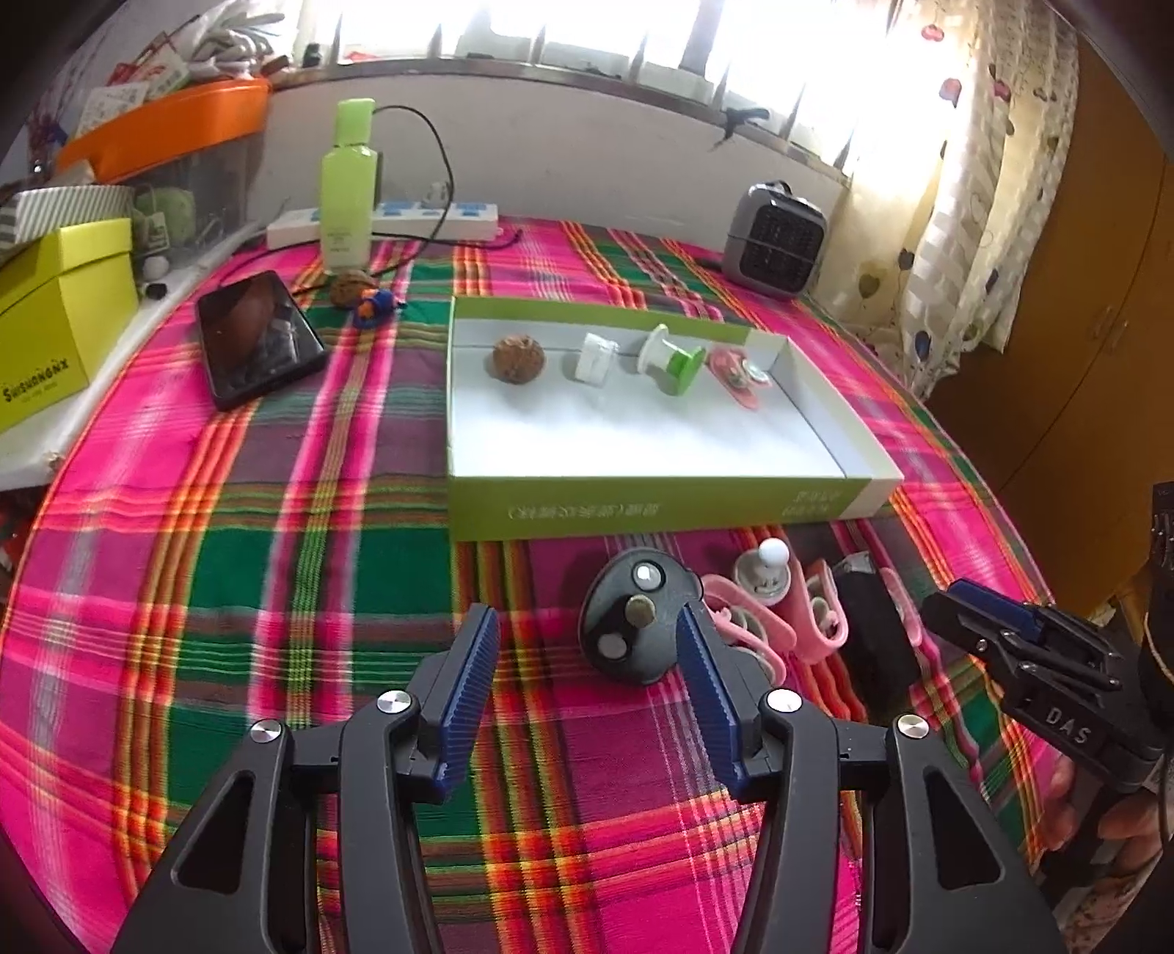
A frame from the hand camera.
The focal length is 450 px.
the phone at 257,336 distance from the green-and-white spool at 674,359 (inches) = 10.4
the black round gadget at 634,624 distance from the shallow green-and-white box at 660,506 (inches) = 2.2
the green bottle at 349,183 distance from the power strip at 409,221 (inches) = 4.6
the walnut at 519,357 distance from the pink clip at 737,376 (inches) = 5.8
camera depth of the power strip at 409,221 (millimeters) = 364
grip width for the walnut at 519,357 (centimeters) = 2.9
